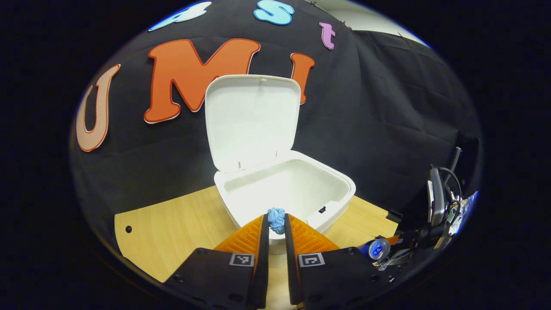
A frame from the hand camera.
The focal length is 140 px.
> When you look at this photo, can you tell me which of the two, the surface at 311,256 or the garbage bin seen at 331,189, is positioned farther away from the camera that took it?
the garbage bin seen at 331,189
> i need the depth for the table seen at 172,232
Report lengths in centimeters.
around 32 cm
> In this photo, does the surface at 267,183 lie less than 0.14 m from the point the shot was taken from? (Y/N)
N
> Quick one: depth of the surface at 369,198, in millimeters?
around 643 mm
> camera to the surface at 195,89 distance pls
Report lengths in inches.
around 12 in
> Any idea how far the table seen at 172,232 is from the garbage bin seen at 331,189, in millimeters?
around 545 mm
